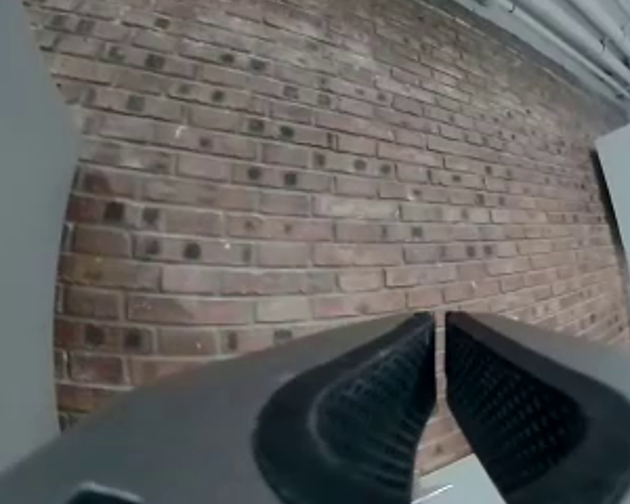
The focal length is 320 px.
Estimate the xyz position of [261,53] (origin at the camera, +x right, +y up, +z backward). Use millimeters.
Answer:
(-174, 506, -759)

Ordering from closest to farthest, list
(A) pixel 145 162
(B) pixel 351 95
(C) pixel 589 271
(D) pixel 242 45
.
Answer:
1. (A) pixel 145 162
2. (D) pixel 242 45
3. (B) pixel 351 95
4. (C) pixel 589 271

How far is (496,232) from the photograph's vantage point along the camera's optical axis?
94.7 centimetres

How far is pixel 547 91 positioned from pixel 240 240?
1.682 metres

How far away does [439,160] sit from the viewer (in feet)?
2.976

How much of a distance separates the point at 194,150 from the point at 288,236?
0.921 ft

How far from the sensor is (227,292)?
696mm

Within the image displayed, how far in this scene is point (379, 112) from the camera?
2.806ft

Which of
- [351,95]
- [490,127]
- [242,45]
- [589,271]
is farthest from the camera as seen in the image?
[589,271]

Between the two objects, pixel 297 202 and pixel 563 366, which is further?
pixel 297 202

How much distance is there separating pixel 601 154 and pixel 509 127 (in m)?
0.767

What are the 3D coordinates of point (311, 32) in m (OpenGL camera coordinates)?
(-0.050, 0.636, -0.813)

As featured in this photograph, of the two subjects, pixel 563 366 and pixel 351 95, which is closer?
pixel 563 366

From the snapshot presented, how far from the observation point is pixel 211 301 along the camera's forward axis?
68.5 cm

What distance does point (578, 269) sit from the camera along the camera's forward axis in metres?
1.075

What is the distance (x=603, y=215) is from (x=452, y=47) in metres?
1.246

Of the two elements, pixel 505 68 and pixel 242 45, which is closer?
pixel 242 45

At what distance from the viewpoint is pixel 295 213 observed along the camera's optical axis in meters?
0.756

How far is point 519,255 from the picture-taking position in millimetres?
969

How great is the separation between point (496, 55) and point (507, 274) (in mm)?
1051

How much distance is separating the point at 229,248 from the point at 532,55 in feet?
5.976

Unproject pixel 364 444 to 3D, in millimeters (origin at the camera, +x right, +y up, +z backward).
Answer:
(10, -53, -86)

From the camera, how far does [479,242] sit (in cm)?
91.7
